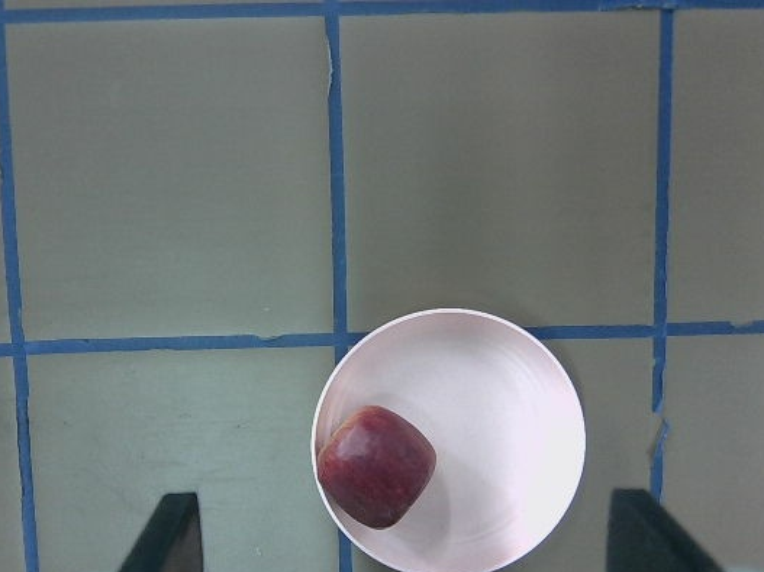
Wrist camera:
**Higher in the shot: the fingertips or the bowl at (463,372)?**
the bowl at (463,372)

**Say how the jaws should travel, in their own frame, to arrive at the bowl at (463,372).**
right: 0.062 m, down: 0.053 m, forward: 0.343 m

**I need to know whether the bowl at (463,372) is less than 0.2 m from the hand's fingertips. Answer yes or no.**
no

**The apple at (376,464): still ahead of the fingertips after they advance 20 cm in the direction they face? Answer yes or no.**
yes

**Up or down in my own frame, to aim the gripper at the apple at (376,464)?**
down

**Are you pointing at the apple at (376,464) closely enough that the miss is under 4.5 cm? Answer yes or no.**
no

